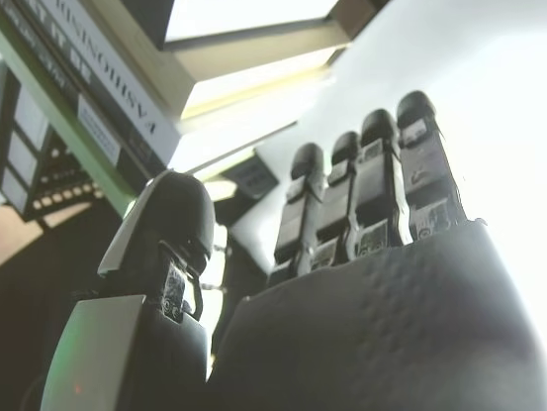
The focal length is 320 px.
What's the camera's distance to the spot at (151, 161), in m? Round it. 0.23 meters
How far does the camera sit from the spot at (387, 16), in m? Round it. 0.35 meters
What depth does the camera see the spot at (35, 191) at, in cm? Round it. 48 centimeters
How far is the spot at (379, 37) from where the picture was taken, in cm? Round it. 37 centimeters
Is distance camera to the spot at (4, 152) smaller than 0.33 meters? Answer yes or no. No
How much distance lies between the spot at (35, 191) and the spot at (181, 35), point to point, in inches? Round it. 17 inches
